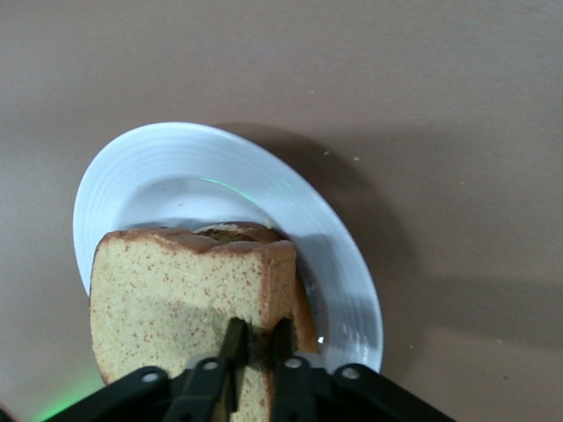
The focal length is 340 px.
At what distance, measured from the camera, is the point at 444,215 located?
16.4cm

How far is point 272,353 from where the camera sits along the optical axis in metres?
0.139

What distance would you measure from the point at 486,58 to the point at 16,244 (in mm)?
414

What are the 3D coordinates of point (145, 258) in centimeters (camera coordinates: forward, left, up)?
(17.6, 7.2, -2.4)

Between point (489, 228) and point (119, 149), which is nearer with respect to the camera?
point (489, 228)

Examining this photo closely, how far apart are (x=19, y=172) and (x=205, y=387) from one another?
29.5 centimetres

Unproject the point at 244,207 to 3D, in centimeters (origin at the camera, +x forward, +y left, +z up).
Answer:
(19.0, 2.2, 0.3)

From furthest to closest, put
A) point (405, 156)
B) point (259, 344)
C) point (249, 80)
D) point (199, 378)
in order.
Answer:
point (249, 80) > point (405, 156) > point (259, 344) > point (199, 378)

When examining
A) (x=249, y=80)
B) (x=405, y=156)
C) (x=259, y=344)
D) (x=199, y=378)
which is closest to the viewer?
(x=199, y=378)

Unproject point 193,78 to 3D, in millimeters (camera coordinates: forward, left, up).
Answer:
(197, 52, 78)

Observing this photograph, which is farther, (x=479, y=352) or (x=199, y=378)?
(x=479, y=352)

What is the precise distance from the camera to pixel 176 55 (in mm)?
196

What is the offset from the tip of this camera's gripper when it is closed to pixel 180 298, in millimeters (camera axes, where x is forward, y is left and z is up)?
(2, 39, 18)

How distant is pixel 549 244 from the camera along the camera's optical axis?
0.150 meters

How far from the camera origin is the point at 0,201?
0.322m

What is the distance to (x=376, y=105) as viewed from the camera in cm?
16.1

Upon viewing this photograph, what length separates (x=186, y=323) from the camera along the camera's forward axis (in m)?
0.165

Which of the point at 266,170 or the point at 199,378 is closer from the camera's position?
the point at 199,378

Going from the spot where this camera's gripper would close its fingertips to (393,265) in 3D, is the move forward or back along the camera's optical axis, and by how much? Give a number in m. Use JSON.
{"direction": "forward", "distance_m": 0.019}

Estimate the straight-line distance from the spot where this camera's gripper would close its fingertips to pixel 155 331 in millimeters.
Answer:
58

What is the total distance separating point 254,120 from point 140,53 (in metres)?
0.086

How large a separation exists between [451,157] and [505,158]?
0.069ft

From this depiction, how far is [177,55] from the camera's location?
196 mm

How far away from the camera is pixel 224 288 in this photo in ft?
0.493

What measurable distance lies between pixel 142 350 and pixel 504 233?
0.630 feet

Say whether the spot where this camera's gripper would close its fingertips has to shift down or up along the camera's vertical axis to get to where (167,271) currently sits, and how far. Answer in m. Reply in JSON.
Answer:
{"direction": "up", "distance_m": 0.031}

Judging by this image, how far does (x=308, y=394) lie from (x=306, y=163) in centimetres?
11.9
